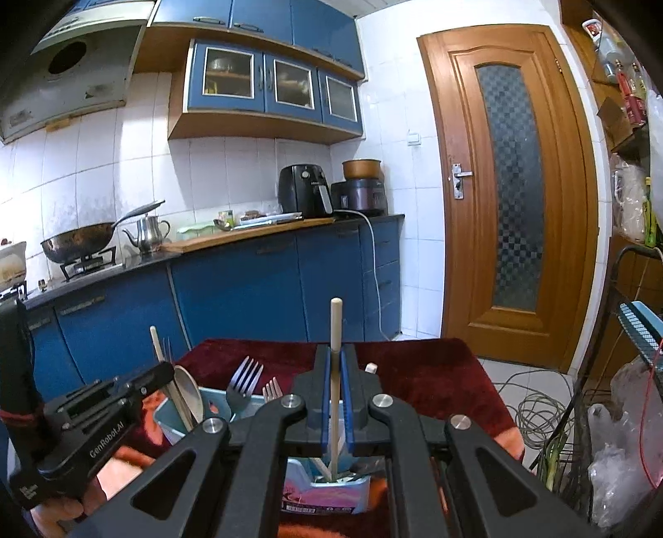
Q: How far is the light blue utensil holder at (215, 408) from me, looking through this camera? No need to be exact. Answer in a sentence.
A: The z-distance from the camera to the light blue utensil holder at (215, 408) is 22 cm.
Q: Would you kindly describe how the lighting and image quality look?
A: The scene is brightly lit and mostly clear, with wide-angle distortion curving the edges.
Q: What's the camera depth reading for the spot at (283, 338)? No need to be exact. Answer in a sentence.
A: The camera sees the spot at (283, 338) at a depth of 93 cm.
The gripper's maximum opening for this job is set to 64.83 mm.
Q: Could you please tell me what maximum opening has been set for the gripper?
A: 64.83 mm
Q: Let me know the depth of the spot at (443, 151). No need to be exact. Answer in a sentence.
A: Looking through the camera, the spot at (443, 151) is about 106 cm away.
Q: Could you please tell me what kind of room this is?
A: A kitchen
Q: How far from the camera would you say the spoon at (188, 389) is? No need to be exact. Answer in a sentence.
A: As far as I can tell, the spoon at (188, 389) is 20 cm from the camera.
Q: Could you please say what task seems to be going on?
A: A gripper appears to be picking up or placing a wooden-handled utensil at a container of cutlery.
